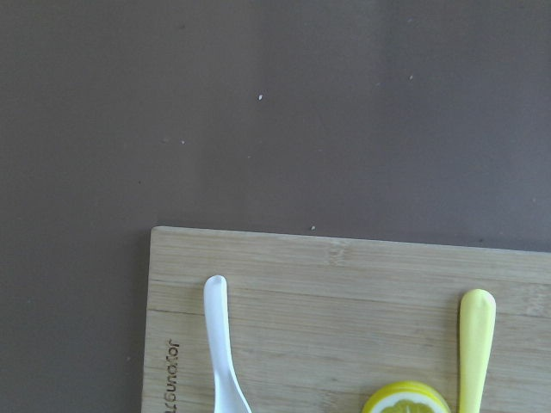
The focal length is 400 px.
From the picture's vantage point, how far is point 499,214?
0.942 feet

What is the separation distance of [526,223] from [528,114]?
0.078m

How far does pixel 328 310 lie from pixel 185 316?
0.108m

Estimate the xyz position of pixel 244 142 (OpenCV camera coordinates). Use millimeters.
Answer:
(-26, -50, 315)

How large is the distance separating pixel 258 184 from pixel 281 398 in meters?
0.161

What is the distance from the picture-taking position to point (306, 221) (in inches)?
12.09

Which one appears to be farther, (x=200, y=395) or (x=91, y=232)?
(x=91, y=232)

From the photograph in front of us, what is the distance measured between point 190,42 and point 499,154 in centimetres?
25.2

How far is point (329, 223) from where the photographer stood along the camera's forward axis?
30.4 centimetres

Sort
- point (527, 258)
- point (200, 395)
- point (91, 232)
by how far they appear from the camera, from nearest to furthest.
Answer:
1. point (527, 258)
2. point (200, 395)
3. point (91, 232)

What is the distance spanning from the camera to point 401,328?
0.279 meters

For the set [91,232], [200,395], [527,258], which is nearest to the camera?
[527,258]

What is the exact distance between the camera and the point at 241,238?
0.298 meters

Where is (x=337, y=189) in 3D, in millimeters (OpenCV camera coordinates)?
(47, -12, 304)

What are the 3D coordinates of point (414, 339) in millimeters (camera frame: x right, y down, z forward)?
(96, 94, 278)

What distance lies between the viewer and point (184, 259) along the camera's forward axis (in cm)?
30.4

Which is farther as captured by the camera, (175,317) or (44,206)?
(44,206)

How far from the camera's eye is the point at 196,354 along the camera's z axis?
0.986 feet

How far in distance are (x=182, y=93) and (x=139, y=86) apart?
0.039 m

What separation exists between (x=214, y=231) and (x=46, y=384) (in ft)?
0.666

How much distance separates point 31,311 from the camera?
0.341 metres

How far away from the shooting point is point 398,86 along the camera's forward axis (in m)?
0.298

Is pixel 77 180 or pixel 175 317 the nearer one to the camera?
pixel 175 317
